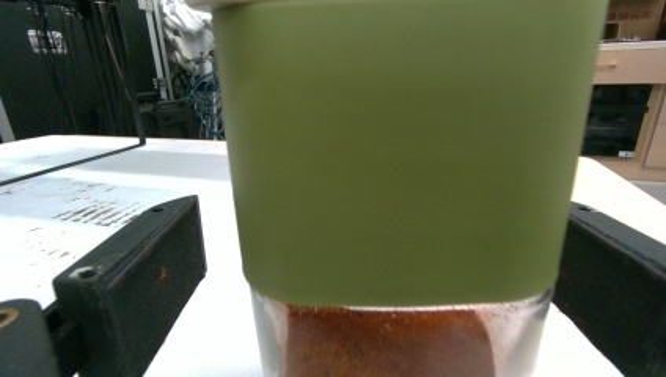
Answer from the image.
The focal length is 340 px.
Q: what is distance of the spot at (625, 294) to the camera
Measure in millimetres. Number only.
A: 64
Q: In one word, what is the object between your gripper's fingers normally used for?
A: Storage
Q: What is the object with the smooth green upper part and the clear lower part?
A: It is a container with a green band around it and something brown visible through its clear bottom.
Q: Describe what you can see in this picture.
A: A green and clear container with brown contents sits between two black gripper fingers above a white table, with cables and furniture in the background.
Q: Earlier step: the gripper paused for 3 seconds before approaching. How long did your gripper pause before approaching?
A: It paused for 3 seconds.
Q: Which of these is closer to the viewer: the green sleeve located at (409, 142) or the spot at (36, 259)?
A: green sleeve located at (409, 142)
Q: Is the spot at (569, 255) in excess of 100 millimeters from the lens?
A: no
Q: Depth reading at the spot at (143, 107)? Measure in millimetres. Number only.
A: 1907
